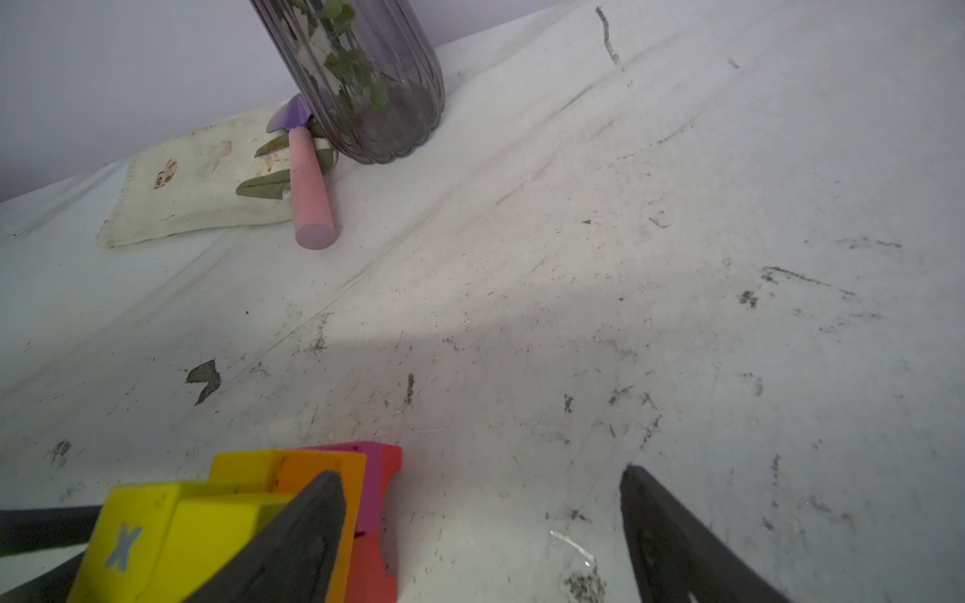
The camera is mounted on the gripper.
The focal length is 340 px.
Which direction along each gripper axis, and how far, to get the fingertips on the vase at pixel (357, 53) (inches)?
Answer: 2.7 left, 4.6 up, 7.2 forward
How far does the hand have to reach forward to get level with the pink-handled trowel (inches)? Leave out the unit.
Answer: 6.5
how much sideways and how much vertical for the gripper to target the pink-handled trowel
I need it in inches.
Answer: 4.3 left, 0.6 up
